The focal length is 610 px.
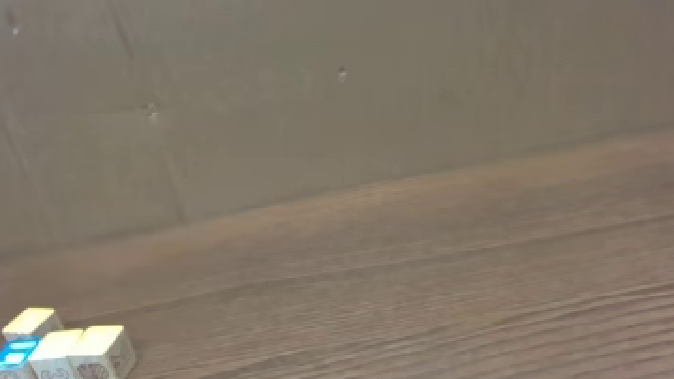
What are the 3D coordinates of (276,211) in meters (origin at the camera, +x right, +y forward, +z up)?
(-0.061, 0.620, -0.022)

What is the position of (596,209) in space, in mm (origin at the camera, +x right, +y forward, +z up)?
(209, 496, -16)

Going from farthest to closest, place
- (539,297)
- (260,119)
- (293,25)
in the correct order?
1. (260,119)
2. (293,25)
3. (539,297)

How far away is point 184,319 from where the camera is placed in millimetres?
470

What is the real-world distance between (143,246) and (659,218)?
0.465 m

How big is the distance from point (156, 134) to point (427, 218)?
28.0cm

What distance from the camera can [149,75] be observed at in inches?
22.97

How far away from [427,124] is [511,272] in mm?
214

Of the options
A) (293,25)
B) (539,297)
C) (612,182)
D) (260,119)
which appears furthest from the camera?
(260,119)

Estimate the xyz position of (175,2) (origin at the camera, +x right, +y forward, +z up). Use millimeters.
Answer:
(-147, 557, 170)

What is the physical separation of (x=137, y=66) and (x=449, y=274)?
351 millimetres

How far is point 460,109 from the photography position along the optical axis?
0.605 m

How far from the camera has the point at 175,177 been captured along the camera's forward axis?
24.73 inches

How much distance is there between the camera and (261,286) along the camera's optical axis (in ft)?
1.620

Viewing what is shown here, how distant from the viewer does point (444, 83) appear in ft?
1.949

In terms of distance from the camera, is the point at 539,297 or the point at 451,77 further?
the point at 451,77

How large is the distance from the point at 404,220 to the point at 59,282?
33.6 cm

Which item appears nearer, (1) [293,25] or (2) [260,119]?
(1) [293,25]

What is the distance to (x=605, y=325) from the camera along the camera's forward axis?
0.370 meters

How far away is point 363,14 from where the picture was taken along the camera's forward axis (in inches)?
22.24

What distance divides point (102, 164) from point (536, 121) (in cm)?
44.1

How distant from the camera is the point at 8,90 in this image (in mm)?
587

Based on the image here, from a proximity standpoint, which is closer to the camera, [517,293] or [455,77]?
[517,293]
